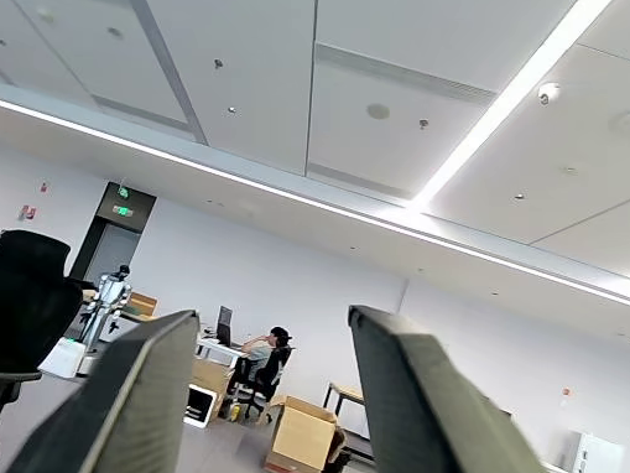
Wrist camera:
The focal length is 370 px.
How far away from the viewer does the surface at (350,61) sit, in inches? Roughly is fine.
83 in
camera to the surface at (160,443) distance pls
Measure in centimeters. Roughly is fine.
7 cm
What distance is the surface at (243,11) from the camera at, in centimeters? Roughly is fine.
201 cm
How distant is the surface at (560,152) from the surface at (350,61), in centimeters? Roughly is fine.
128 cm
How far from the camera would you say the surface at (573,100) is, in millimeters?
1975 mm
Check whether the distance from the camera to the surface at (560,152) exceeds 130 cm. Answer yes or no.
Yes
